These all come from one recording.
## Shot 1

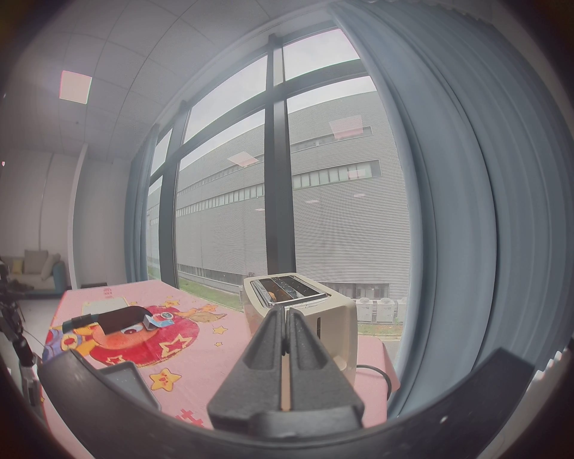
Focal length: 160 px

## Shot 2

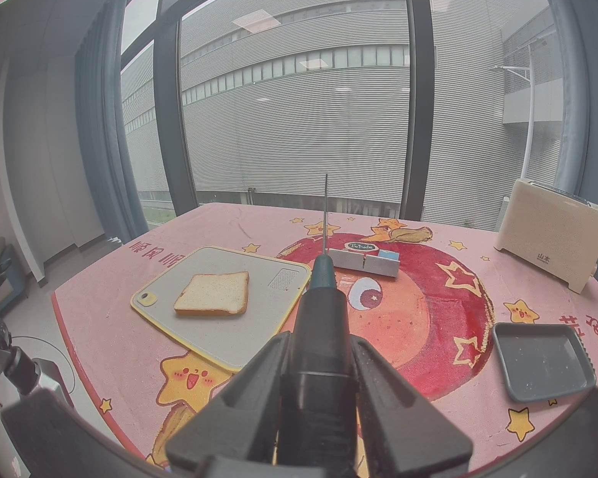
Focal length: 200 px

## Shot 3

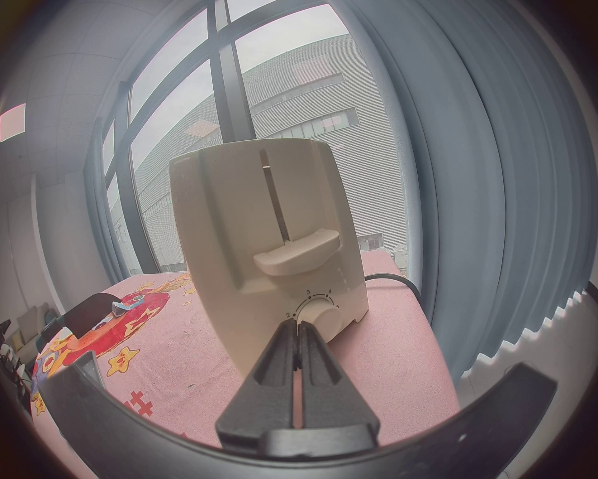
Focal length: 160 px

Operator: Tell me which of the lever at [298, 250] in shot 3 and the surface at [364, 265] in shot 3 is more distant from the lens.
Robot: the surface at [364, 265] in shot 3
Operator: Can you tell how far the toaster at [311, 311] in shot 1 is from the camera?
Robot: about 15 cm
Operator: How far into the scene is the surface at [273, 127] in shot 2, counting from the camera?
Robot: about 92 cm
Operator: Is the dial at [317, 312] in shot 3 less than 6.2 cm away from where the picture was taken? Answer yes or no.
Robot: no
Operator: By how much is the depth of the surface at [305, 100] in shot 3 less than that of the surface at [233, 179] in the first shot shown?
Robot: 53 cm
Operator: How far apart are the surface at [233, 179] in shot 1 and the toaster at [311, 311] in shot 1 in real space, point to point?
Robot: about 108 cm
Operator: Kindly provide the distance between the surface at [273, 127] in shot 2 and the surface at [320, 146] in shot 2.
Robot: about 27 cm
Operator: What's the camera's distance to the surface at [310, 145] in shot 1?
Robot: about 75 cm
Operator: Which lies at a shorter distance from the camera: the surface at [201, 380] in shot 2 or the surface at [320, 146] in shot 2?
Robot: the surface at [201, 380] in shot 2
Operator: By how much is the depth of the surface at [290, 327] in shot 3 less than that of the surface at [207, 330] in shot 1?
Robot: 25 cm
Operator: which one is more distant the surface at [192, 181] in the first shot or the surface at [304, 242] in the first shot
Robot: the surface at [192, 181] in the first shot
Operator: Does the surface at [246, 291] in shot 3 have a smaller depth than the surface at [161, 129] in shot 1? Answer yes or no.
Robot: yes
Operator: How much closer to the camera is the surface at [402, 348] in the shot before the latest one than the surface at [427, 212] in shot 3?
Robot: 16 cm
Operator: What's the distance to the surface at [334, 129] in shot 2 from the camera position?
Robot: about 80 cm
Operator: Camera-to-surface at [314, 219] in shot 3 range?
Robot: about 11 cm
